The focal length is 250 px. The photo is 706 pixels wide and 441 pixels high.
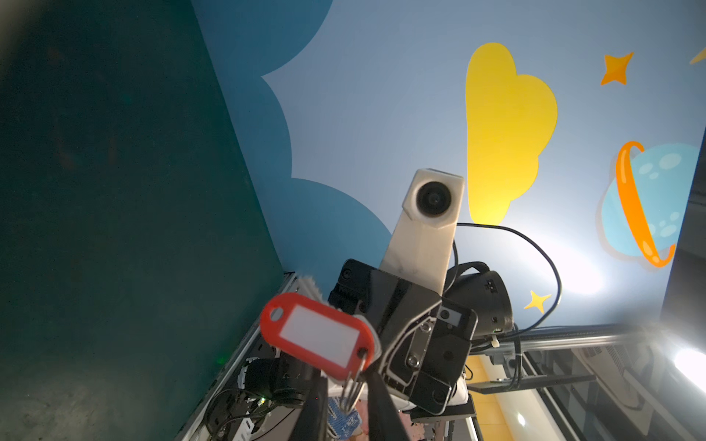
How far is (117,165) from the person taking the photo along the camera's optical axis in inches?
11.85

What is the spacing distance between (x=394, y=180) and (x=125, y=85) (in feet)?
1.60

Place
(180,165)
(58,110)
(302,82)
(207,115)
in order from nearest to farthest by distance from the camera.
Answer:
1. (58,110)
2. (180,165)
3. (207,115)
4. (302,82)

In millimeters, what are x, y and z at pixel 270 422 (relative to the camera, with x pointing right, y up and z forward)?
(-161, -344, 515)

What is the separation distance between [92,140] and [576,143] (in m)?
0.81

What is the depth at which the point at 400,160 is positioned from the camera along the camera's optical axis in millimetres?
575

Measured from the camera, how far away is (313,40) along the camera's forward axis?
50.8cm

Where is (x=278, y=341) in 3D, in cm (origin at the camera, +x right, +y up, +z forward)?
(-2.7, -3.5, 9.5)

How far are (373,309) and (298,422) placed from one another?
0.09 m

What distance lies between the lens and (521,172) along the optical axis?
55.2 centimetres

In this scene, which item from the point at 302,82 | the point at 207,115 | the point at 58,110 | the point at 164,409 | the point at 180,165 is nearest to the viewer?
the point at 58,110

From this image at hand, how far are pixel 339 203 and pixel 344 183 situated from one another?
0.05 metres

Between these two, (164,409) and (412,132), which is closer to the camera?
(164,409)

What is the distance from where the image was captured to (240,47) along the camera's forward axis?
1.708 ft

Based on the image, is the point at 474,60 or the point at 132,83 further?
the point at 474,60

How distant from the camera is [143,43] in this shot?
358 mm

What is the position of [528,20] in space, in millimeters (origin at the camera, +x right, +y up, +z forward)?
(333, 387, 458)

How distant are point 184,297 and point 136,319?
0.07 meters

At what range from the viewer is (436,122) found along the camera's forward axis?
21.12 inches

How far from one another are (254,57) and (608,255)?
0.92 meters

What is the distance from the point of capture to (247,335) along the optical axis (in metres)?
0.49

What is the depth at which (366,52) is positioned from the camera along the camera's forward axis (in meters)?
0.51
